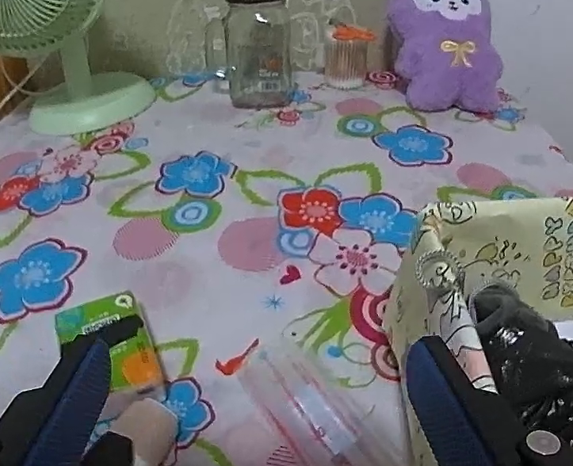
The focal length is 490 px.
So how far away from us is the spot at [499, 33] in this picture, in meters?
roughly 0.628 m

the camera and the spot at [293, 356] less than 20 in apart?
yep

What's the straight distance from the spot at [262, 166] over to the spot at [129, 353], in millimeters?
roughly 245 mm

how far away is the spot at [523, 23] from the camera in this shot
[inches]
roughly 24.2 in

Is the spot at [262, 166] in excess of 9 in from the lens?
yep

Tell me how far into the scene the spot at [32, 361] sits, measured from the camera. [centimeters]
roughly 26.8 cm

